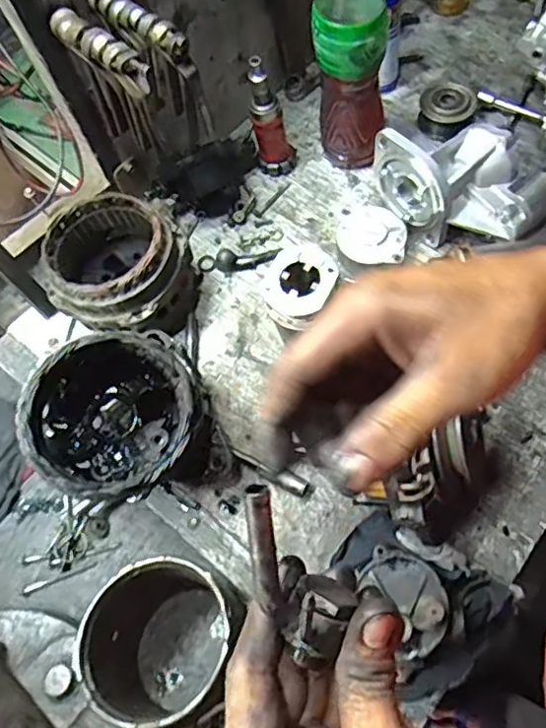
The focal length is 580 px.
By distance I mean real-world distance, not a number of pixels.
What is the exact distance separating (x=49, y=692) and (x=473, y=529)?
1.244ft

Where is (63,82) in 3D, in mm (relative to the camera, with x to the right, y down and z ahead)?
(-197, -272, 562)

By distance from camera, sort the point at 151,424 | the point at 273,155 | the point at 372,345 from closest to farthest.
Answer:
the point at 372,345 → the point at 151,424 → the point at 273,155

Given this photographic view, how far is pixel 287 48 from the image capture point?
0.759 m

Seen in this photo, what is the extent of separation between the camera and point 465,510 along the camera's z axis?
536 millimetres

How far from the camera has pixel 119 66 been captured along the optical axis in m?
0.480

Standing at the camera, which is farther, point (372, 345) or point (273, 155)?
point (273, 155)

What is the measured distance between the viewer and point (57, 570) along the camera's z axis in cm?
60.1

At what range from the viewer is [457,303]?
22.1 centimetres

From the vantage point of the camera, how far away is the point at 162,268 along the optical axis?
57.2 centimetres

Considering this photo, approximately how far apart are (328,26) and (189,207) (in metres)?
0.273

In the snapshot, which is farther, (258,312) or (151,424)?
(258,312)

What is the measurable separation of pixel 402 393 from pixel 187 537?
40.3cm

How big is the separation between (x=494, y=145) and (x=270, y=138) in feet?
0.861

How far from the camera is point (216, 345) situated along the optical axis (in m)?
0.651

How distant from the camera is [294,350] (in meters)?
0.240

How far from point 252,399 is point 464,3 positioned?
724 millimetres

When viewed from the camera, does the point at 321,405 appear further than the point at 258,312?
No

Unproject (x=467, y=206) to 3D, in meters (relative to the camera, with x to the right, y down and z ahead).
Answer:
(0.219, -0.178, 0.616)

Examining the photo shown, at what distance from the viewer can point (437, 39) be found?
0.809 meters

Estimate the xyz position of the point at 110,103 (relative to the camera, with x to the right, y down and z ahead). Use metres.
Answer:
(-0.154, -0.255, 0.566)

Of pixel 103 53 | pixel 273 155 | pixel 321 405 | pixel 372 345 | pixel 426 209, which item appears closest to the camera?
pixel 372 345
